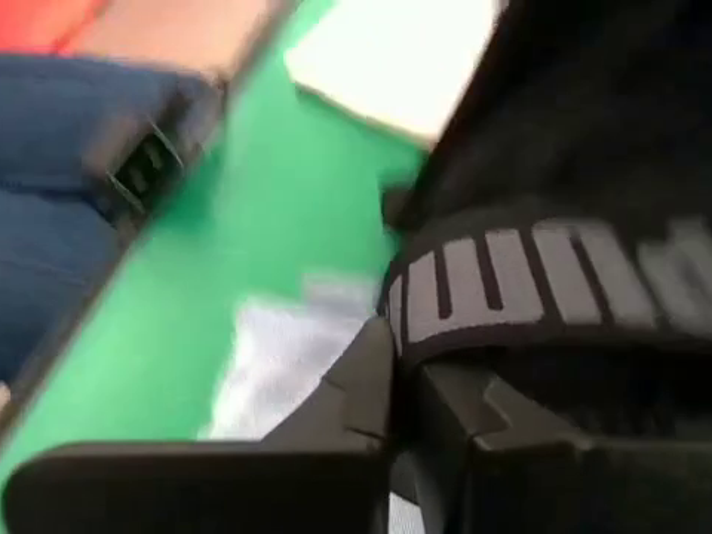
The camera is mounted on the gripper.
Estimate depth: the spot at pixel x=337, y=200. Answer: Its depth is about 11.2 inches.
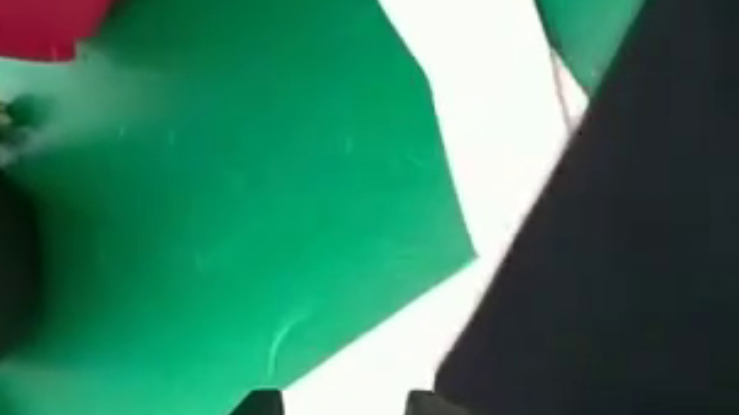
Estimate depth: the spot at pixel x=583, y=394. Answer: Its depth is about 6.6 inches.
